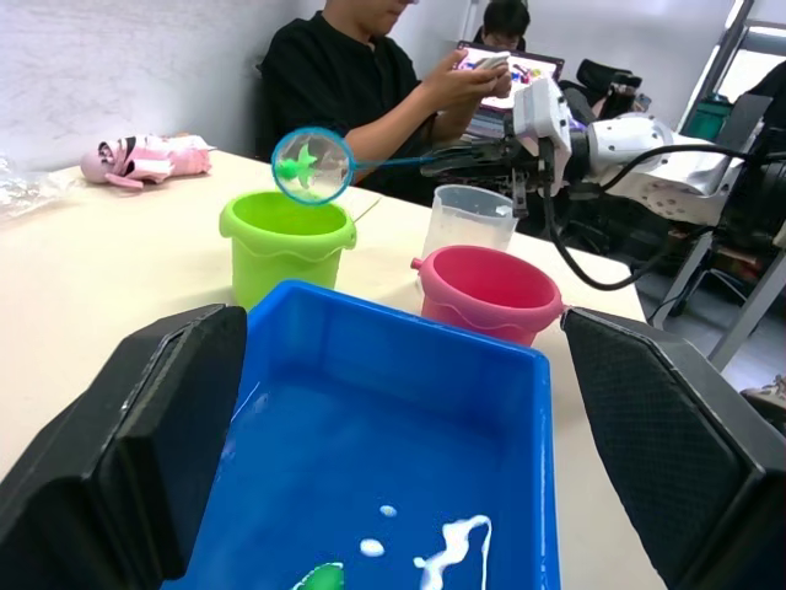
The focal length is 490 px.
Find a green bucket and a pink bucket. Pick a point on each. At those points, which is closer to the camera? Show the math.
Green bucket: pixel (285, 239), depth: about 37.4 cm
Pink bucket: pixel (513, 289), depth: about 41.6 cm
Depths: 37.4 < 41.6
Answer: green bucket
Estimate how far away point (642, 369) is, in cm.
7.3
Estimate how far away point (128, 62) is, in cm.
72.9
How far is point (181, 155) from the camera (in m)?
0.693
